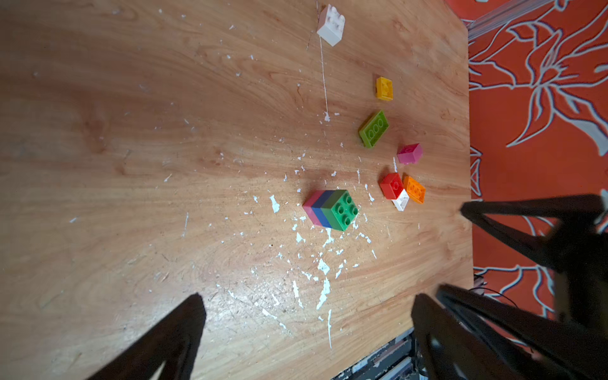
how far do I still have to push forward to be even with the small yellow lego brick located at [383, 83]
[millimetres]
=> About 343 millimetres along the axis.
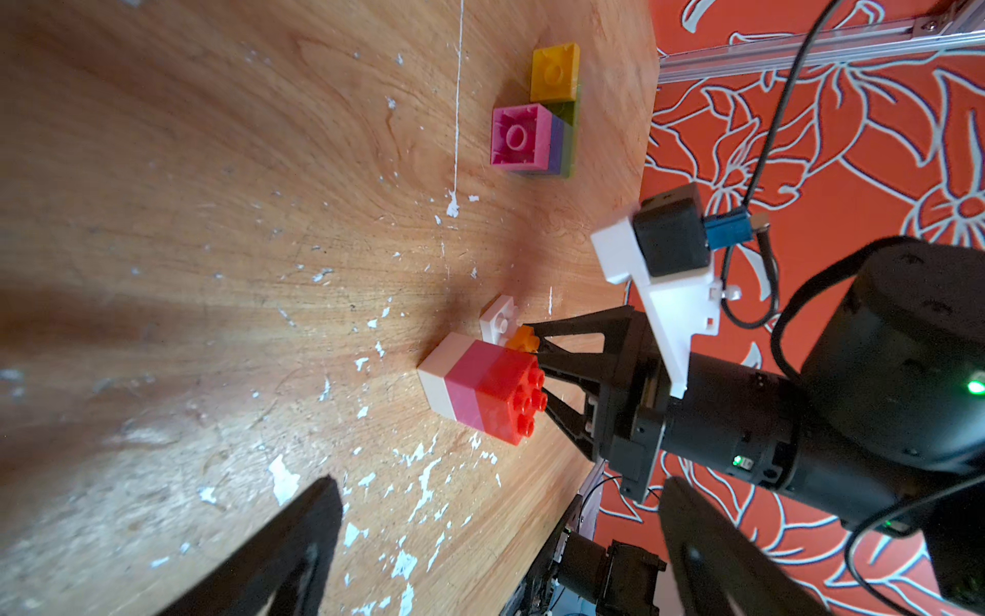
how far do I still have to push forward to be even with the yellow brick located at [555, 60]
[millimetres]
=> About 218 millimetres along the axis.
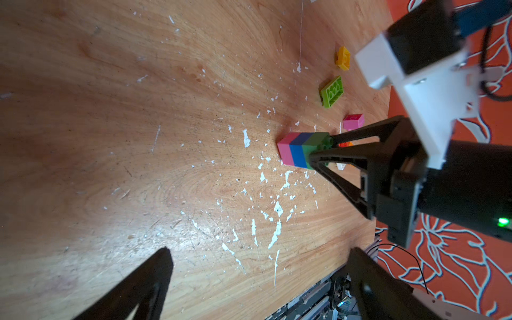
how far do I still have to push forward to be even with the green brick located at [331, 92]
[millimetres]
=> About 266 millimetres along the axis.
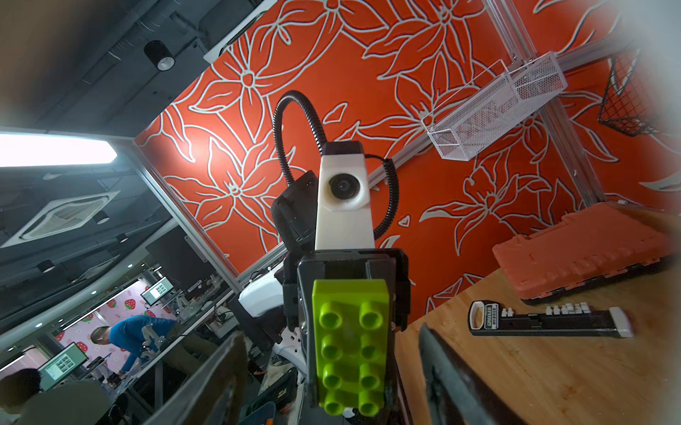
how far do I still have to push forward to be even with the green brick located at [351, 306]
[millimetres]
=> About 6 millimetres along the axis.
